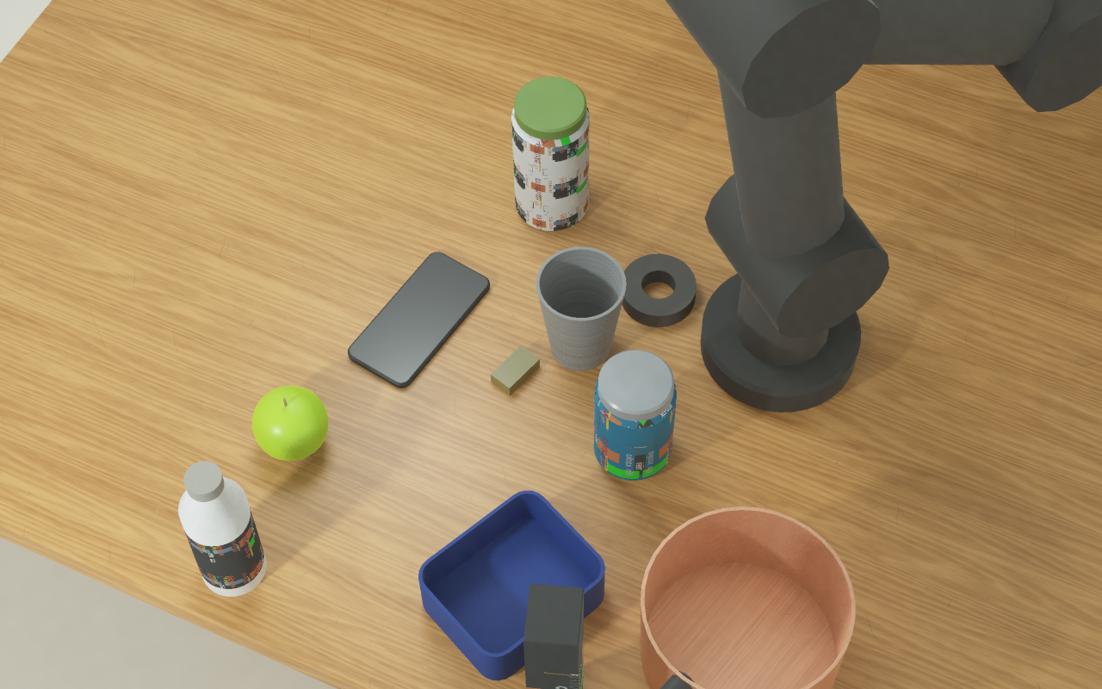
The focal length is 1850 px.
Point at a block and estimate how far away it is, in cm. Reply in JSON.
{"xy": [515, 370], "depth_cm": 168.1}
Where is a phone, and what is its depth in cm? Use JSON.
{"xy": [418, 319], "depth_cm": 171.8}
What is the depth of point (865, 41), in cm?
127.0
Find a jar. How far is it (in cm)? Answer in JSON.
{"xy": [634, 415], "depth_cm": 153.8}
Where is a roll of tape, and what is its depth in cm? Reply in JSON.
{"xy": [663, 307], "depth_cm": 171.0}
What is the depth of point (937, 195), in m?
1.801
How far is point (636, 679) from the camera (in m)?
1.531
